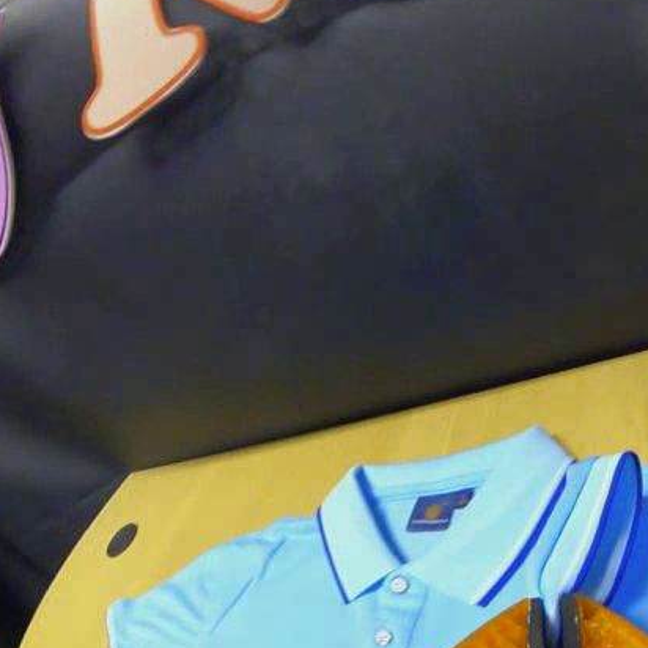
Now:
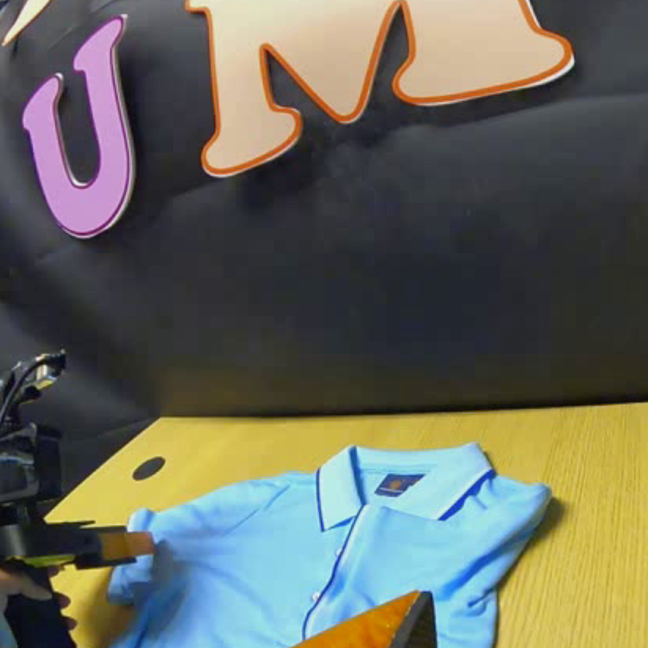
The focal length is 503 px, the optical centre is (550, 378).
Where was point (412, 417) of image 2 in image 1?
[430, 409]
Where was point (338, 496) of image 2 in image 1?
[355, 544]
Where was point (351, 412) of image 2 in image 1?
[351, 419]
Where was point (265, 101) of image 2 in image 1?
[156, 30]
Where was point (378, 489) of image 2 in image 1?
[410, 524]
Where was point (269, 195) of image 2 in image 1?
[175, 145]
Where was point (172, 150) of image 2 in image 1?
[50, 131]
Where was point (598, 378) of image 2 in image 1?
out of view
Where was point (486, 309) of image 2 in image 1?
[509, 231]
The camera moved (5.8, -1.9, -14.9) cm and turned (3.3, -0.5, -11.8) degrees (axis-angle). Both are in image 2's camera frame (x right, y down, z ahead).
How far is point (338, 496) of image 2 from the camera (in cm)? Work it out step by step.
Same point in image 1: (355, 544)
Lens distortion: too large to triangulate
Depth by eye: about 42.0 cm
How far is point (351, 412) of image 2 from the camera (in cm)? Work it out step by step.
Same point in image 1: (351, 419)
Lens distortion: too large to triangulate
Depth by eye: about 57.9 cm
